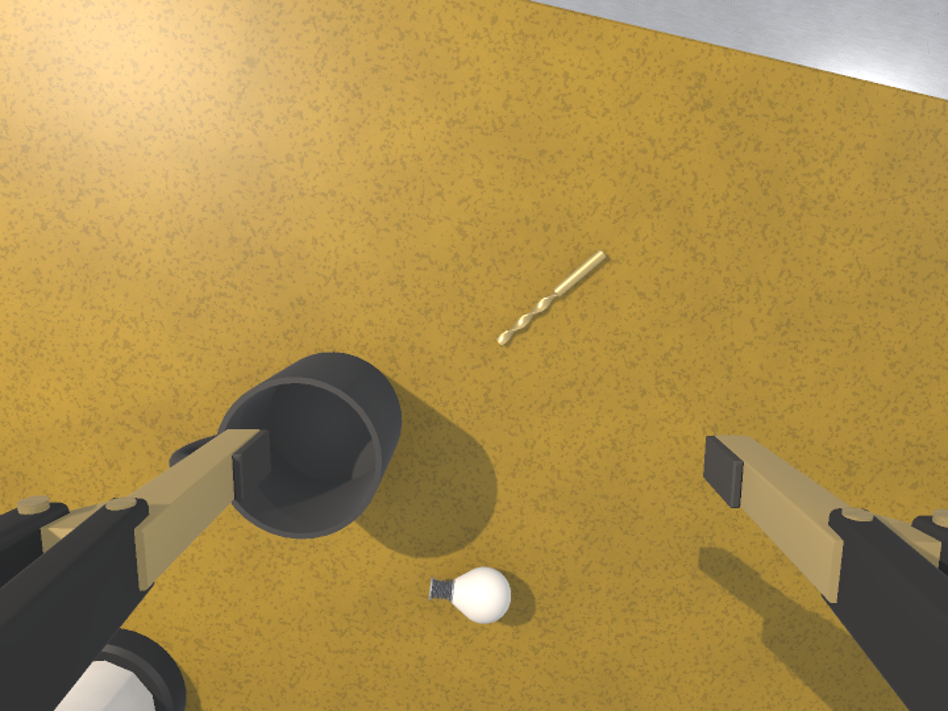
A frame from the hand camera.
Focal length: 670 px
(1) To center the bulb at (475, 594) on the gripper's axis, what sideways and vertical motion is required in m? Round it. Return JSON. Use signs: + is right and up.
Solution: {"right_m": -0.01, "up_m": -0.15}
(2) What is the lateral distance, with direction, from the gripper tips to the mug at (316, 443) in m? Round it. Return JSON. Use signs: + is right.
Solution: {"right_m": -0.10}
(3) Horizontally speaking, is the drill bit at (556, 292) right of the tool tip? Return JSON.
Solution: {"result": true}
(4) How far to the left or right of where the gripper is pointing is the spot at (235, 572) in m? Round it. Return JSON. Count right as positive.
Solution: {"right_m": -0.16}
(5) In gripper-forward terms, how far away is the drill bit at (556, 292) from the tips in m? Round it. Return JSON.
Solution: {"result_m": 0.22}
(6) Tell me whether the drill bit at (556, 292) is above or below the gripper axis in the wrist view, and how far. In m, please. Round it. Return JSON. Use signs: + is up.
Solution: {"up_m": 0.02}
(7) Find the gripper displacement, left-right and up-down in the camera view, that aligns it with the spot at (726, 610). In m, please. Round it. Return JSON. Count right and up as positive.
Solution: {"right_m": 0.15, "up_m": -0.17}
